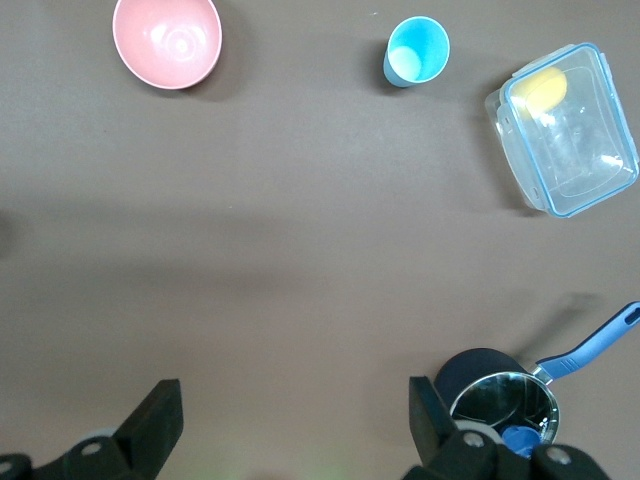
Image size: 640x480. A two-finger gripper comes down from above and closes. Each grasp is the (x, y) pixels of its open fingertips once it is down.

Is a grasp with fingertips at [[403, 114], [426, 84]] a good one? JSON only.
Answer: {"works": false, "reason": "blocked"}

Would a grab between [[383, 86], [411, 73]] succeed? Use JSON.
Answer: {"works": true}

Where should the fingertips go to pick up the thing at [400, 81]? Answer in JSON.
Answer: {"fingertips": [[384, 82], [400, 68]]}

